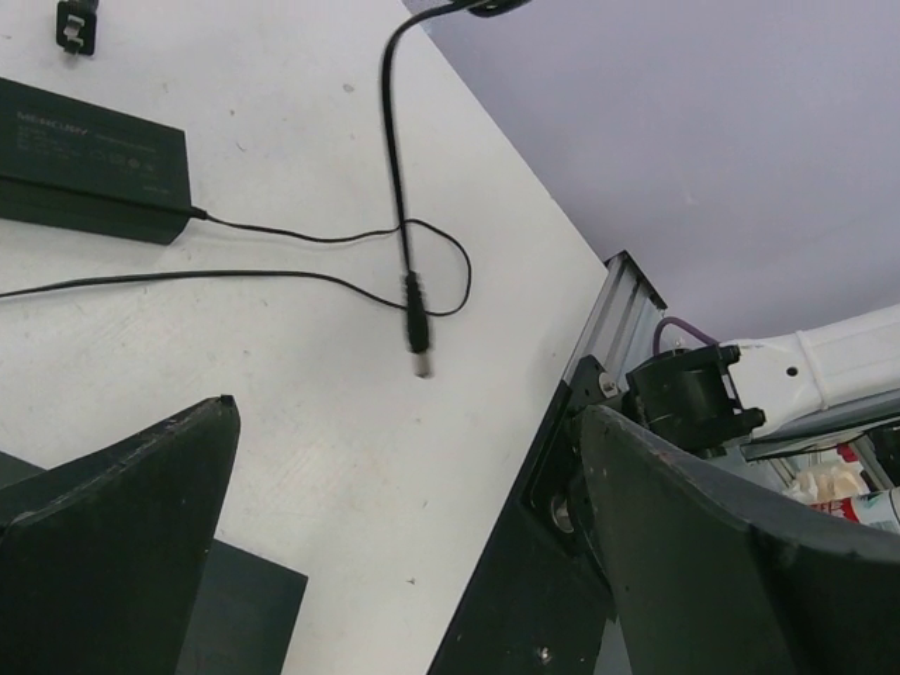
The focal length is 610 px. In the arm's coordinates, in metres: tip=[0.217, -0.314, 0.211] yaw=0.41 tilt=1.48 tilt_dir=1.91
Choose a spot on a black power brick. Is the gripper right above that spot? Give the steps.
Black power brick: at (59, 162)
Where the gripper would land: (134, 555)
Offset right in the image ≈ -0.091 m
Offset up in the image ≈ 0.159 m
Image right, in the arm's axes = (cos(yaw), sin(yaw)) = (cos(0.41), sin(0.41)) = (0.917, 0.399)
Image up, in the arm's axes = (-sin(yaw), cos(yaw)) = (-0.399, 0.917)
Move = offset right · image right + offset up · image up = -0.091 · (0.917, 0.399) + 0.159 · (-0.399, 0.917) = (-0.147, 0.109) m
Target = tip + move = (0.217, -0.314) + (-0.147, 0.109) = (0.070, -0.205) m
Distance to move = √((-0.147)² + 0.109²) = 0.183 m
Lined up (within 0.02 m)? 0.183 ≥ 0.02, so no
